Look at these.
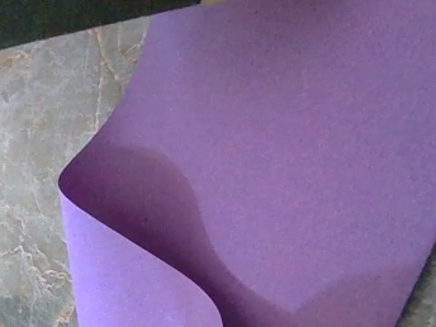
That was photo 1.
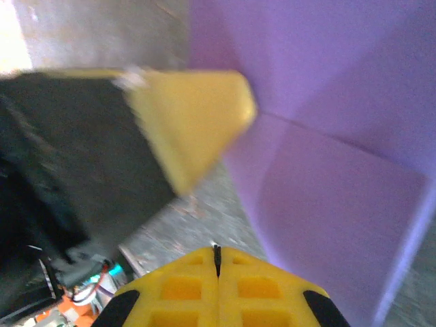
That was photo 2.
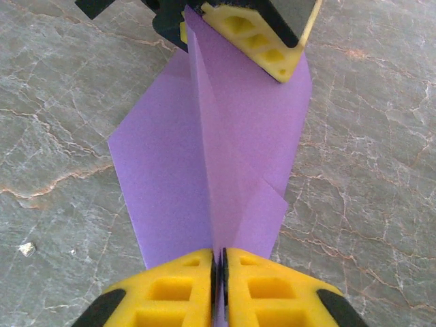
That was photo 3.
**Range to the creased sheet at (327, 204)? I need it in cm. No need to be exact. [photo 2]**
approximately 8 centimetres

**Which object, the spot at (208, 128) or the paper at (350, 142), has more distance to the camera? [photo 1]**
the spot at (208, 128)

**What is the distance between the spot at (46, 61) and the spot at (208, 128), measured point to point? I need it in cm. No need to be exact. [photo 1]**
approximately 10 centimetres

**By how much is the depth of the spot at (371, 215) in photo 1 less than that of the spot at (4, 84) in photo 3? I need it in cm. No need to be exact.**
6 centimetres

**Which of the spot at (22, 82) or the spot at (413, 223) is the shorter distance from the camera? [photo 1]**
the spot at (413, 223)

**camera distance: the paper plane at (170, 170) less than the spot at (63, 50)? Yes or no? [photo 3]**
yes

